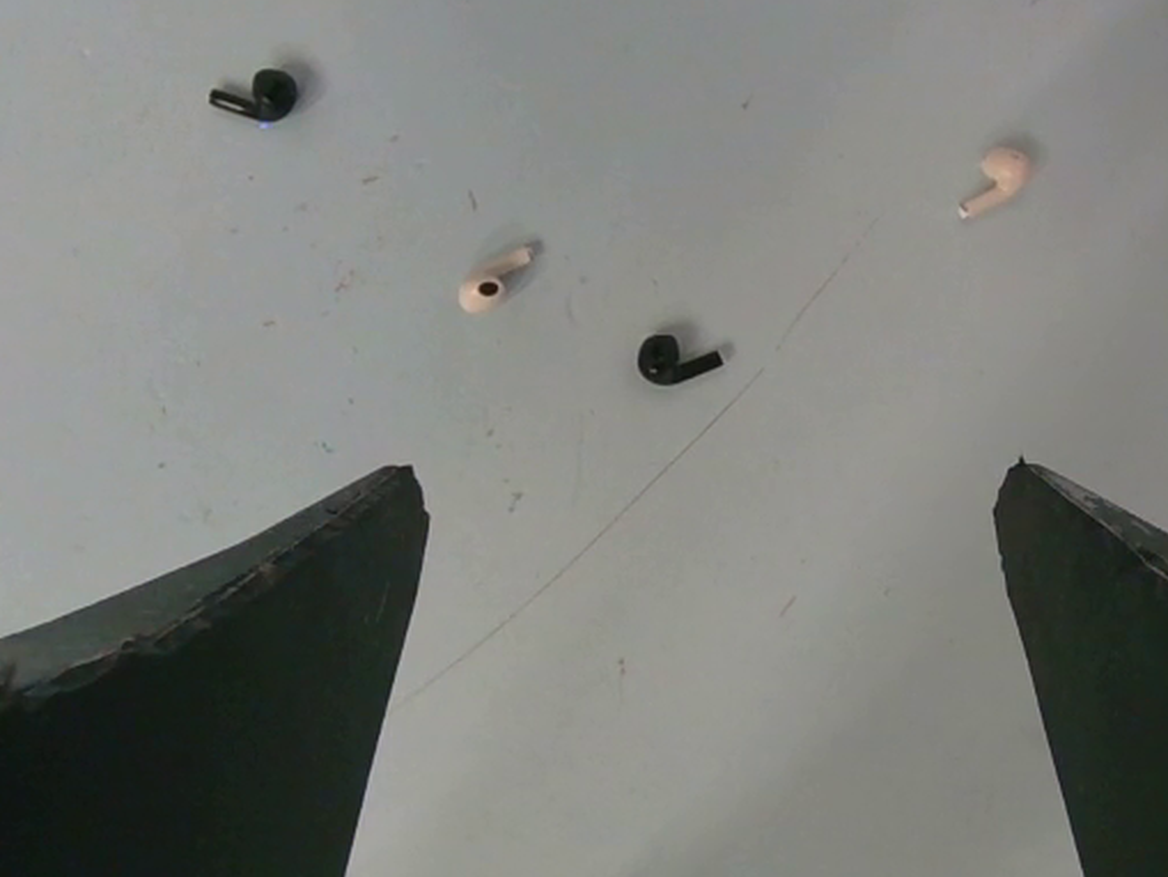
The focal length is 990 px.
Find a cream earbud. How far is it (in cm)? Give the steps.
Position in the image: (485, 288)
Opposite edges: (466, 311), (516, 248)
Size in pixels = √((516 − 466)² + (311 − 248)²) = 80 px
Physical size ≈ 3.0 cm
Depth = focal length × physical size / size in pixels = 990 × 3.0 / 80 = 37.1 cm
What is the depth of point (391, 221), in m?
0.357
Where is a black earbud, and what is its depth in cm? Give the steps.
Position in the image: (666, 368)
Opposite edges: (639, 360), (721, 360)
Size in pixels = 721 − 639 = 82 px
Physical size ≈ 3.0 cm
Depth = focal length × physical size / size in pixels = 990 × 3.0 / 82 = 36.2 cm
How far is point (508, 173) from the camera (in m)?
0.362
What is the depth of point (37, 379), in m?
0.341
